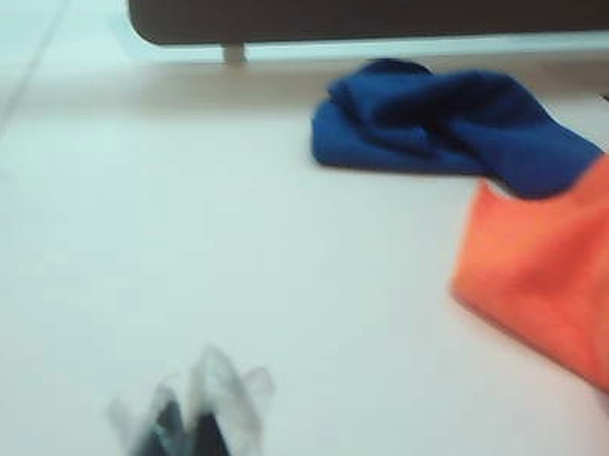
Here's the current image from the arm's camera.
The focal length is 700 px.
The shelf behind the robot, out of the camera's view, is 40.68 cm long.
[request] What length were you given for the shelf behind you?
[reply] 40.68 cm
[request] Looking at the picture, what's the actual width of the small dark blue cloth at (440, 129), in cm? A rough figure will do. Answer in JSON.
[reply] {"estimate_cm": 8}
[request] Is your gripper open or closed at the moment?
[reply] The blurred tips at the bottom seem to be close together, so it looks closed or nearly closed, but I can't be certain.
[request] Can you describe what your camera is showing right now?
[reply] A blurry view of a white surface with a crumpled dark blue cloth near the top and a bright orange, cloth-like item at the right edge. A dark object with a rounded corner runs along the top, and blurred, partly see-through tips are visible at the bottom left.
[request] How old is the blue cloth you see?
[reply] Can't tell from the photo.
[request] What's the distance from my viewpoint to the small dark blue cloth at (440, 129), in cm? A rough figure will do. Answer in JSON.
[reply] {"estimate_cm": 51}
